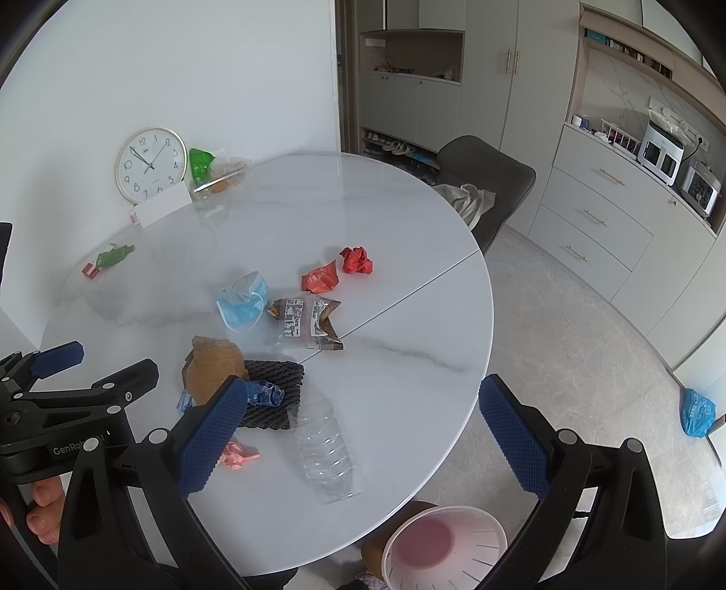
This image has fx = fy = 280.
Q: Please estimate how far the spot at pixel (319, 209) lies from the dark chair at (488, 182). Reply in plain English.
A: Approximately 58.5 cm.
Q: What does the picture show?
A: A white marbled round table holds scattered litter such as a face mask, wrappers and a clear plastic container, with black gripper jaws in front and a bin below.
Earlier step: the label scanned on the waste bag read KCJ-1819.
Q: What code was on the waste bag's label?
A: The waste bag's label read KCJ-1819.
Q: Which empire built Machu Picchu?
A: Machu Picchu was built by the Inca Empire.
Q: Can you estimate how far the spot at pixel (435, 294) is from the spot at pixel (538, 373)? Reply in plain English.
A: My estimate is 104.4 cm.
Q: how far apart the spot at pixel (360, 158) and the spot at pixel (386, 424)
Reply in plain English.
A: roughly 84.3 cm
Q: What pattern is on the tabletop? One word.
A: Marbled
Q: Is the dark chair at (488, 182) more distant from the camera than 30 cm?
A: Yes
